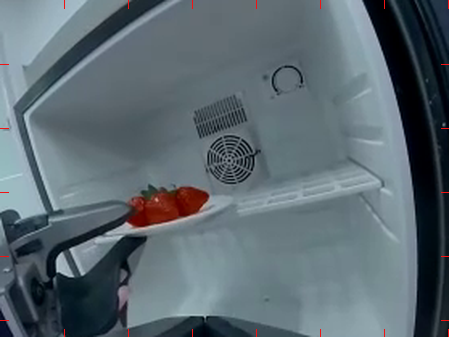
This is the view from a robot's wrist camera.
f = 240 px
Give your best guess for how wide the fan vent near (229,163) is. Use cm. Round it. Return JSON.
{"answer_cm": 8}

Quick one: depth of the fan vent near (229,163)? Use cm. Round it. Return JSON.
{"answer_cm": 39}

